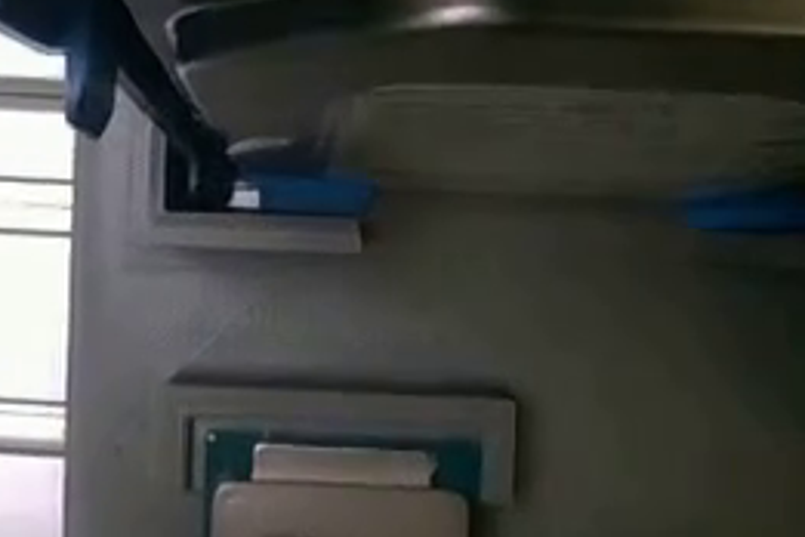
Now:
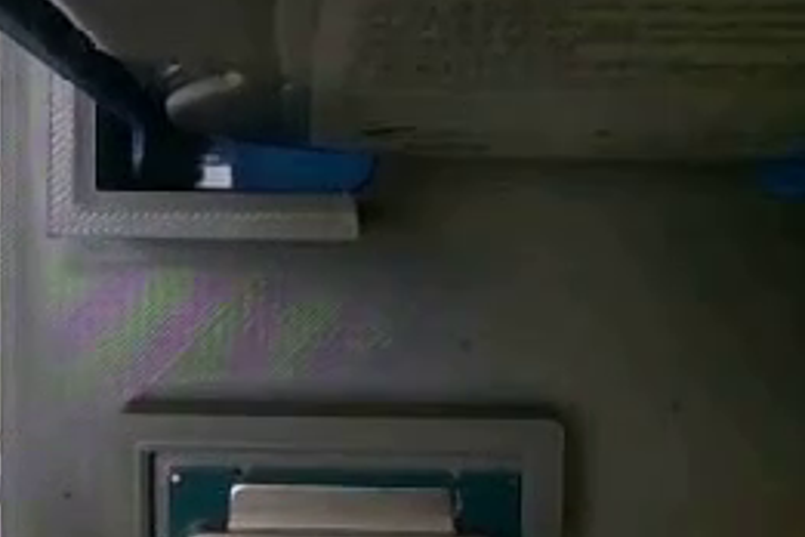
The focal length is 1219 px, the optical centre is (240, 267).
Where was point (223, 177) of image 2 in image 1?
[252, 199]
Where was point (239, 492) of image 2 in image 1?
[260, 450]
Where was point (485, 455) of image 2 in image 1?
[454, 426]
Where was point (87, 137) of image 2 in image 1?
[159, 168]
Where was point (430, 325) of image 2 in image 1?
[414, 322]
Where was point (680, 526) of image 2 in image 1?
[608, 486]
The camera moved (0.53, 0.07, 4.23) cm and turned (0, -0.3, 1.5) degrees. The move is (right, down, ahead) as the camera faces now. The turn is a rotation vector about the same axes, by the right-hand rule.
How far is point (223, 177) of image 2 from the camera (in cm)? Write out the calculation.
Same point in image 1: (252, 199)
Lens distortion: small
Corrected for the turn = (252, 199) rotated by (0, 0.3, -1.5) degrees = (257, 199)
Disparity in x = 257 - 223 = 34 px
Pixels from centre = 257 - 240 = 17 px
Depth = (focal length * move right - pixels from centre * move ahead) / disparity = (1219 * 0.53 - 17 * 4.23) / 34 = (646.07 - 71.91) / 34 = 574.16 / 34 = 16.9 cm
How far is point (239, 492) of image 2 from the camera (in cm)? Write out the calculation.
Same point in image 1: (260, 450)
Lens distortion: small
Corrected for the turn = (260, 450) rotated by (0, 0.3, -1.5) degrees = (271, 449)
Disparity in y = 449 - 492 = -43 px
Pixels from centre = 449 - 267 = 182 px
Depth = (focal length * move down - pixels from centre * move ahead) / disparity = (1219 * 0.07 - 182 * 4.23) / (-43) = (85.33 - 769.86) / (-43) = -684.53 / (-43) = 15.9 cm
